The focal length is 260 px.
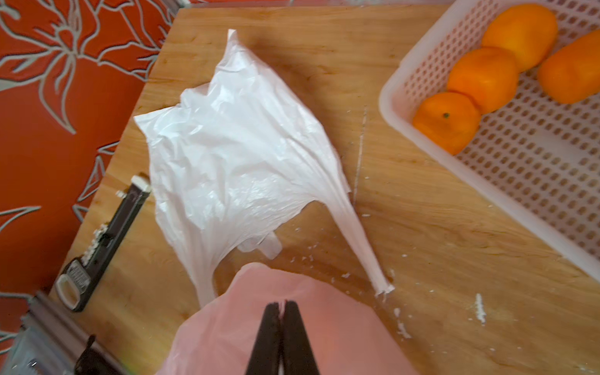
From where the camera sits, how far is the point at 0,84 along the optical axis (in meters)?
0.416

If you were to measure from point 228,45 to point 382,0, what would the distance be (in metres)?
0.302

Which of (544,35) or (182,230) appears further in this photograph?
(182,230)

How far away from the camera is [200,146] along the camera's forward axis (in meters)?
0.493

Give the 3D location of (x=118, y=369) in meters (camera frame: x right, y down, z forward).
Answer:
(-0.317, 0.295, 0.448)

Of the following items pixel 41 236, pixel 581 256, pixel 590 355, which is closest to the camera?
pixel 581 256

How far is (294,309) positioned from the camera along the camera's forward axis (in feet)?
0.298

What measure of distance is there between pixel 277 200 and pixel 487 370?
0.316 meters

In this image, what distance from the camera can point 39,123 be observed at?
1.573 feet

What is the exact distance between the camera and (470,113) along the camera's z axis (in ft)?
1.063

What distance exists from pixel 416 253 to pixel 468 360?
115mm

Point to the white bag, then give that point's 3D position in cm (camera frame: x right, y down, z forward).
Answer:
(240,145), at (-11.0, -7.3, 46.5)

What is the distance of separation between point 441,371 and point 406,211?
0.175 metres

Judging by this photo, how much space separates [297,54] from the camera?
49.2cm

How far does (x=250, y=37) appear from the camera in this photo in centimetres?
54.1

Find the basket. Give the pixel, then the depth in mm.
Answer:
(579,204), 319 mm

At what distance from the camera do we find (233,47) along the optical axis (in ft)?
1.355

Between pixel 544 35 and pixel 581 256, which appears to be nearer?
pixel 581 256

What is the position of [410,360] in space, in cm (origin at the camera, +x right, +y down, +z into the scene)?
(13.1, 19.3, 33.5)
